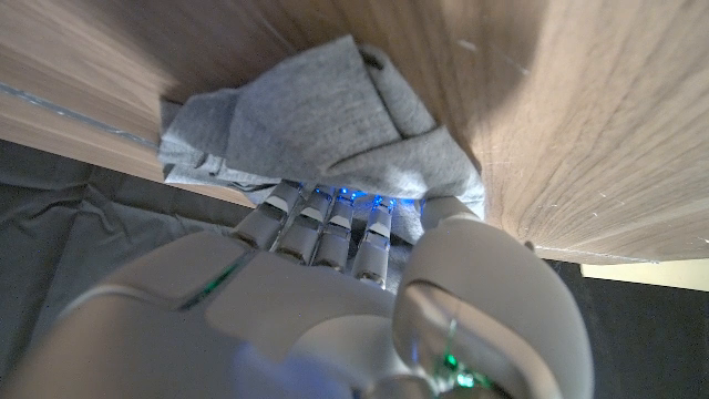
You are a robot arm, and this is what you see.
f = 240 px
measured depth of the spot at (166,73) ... 9.8 cm
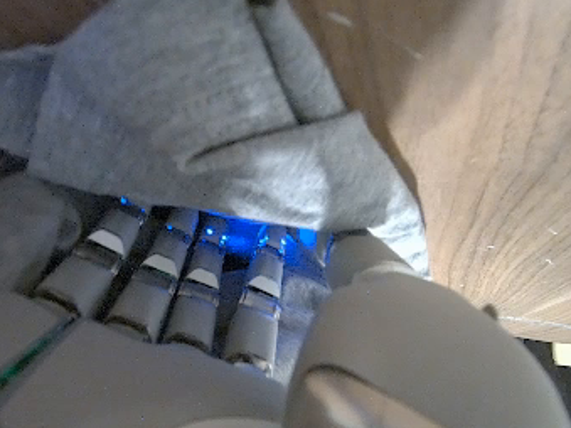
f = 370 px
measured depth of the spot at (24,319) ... 6.1 cm
